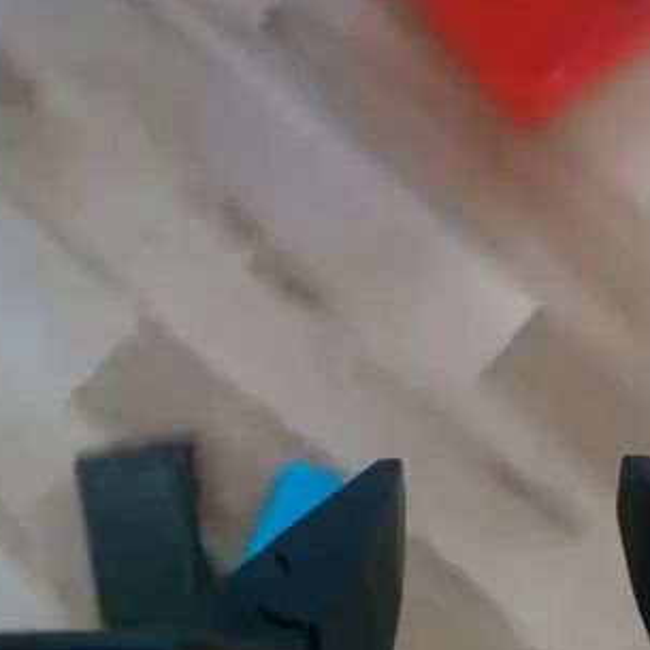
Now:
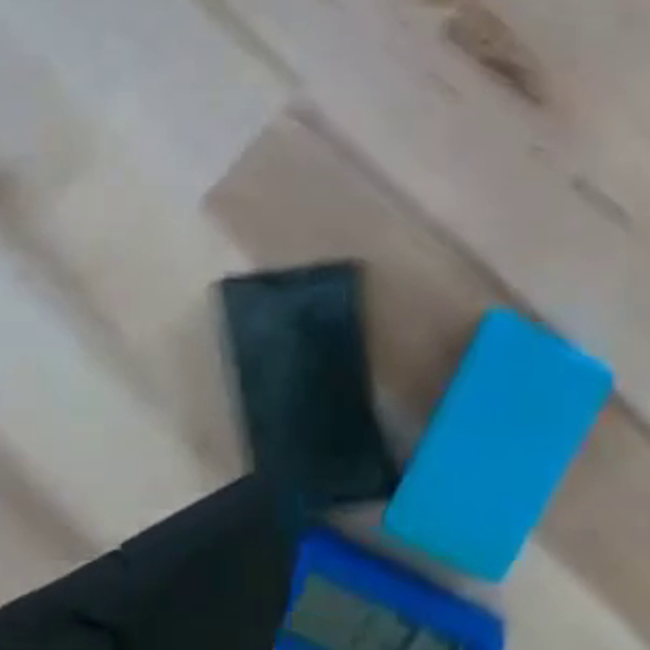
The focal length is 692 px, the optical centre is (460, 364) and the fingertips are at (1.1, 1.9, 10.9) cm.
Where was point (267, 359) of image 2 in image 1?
[117, 518]
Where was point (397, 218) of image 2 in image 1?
[223, 399]
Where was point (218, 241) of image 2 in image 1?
[82, 425]
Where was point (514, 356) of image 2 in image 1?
[307, 496]
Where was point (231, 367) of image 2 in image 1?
[85, 526]
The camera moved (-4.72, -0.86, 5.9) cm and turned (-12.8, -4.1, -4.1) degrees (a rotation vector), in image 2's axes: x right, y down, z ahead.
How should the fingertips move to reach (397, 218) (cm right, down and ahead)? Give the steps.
Match in image 1: (223, 399)
Lens distortion: small
Without the rotation = (223, 399) rotated by (12.8, 4.1, 4.1) degrees = (278, 229)
Parallax in x = 278 - 397 = -119 px
Pixels from centre = 278 - 460 = -182 px
Depth = (focal length × move right - pixels from centre × move ahead) / parallax = (692 × (-4.72) - (-182) × 5.9) / (-119) = (-3266.24 - (-1073.8)) / (-119) = -2192.44 / (-119) = 18.4 cm
Right of the camera = (x - centre x) × depth / focal length = (397 - 460) × 18.4 / 692 = -1.7 cm
Down from the camera = (y - centre y) × depth / focal length = (218 - 364) × 18.4 / 692 = -3.9 cm
From the fingertips = (right, down, depth) - fingertips = (-1.7, -3.9, 18.4) - (1.1, 1.9, 10.9) = (-2.8, -5.8, 7.5) cm
If I closed now, would that point be between the fingertips? no
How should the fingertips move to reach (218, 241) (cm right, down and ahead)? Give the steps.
Match in image 1: (82, 425)
Lens distortion: small
Without the rotation = (82, 425) rotated by (12.8, 4.1, 4.1) degrees = (143, 245)
Parallax in x = 143 - 218 = -75 px
Pixels from centre = 143 - 460 = -317 px
Depth = (focal length × move right - pixels from centre × move ahead) / parallax = (692 × (-4.72) - (-317) × 5.9) / (-75) = (-3266.24 - (-1870.3)) / (-75) = -1395.94 / (-75) = 18.6 cm
Right of the camera = (x - centre x) × depth / focal length = (218 - 460) × 18.6 / 692 = -6.5 cm
Down from the camera = (y - centre y) × depth / focal length = (241 - 364) × 18.6 / 692 = -3.3 cm
From the fingertips = (right, down, depth) - fingertips = (-6.5, -3.3, 18.6) - (1.1, 1.9, 10.9) = (-7.6, -5.2, 7.7) cm
If I closed now, would that point be between the fingertips? no
